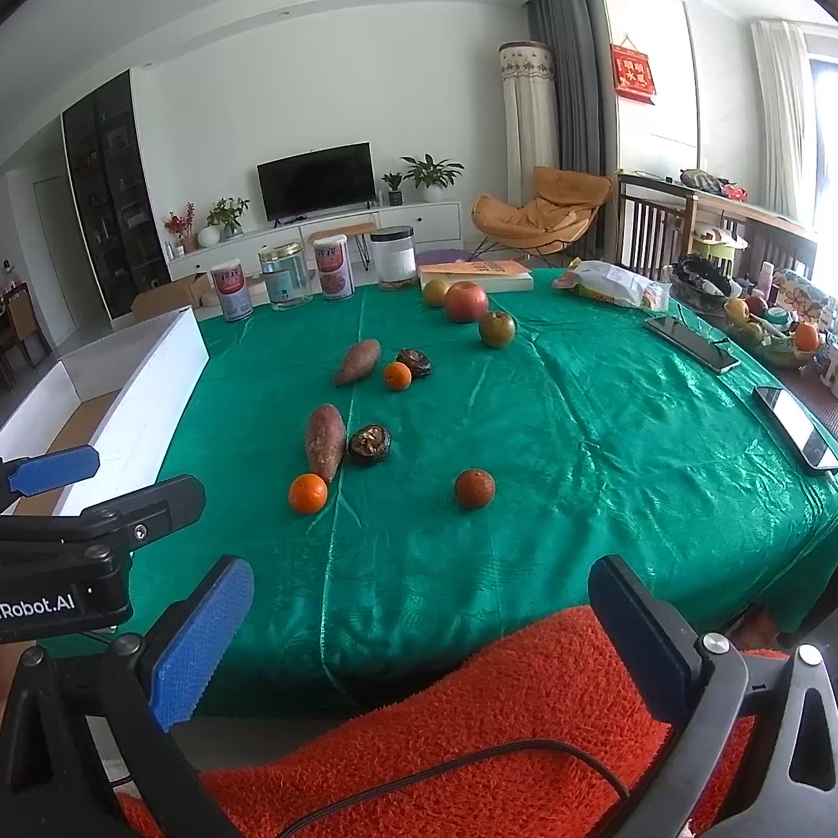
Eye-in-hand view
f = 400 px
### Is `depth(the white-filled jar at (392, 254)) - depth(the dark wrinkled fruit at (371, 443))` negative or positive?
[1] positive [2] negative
[1] positive

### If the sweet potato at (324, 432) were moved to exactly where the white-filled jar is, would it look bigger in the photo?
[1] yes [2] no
[2] no

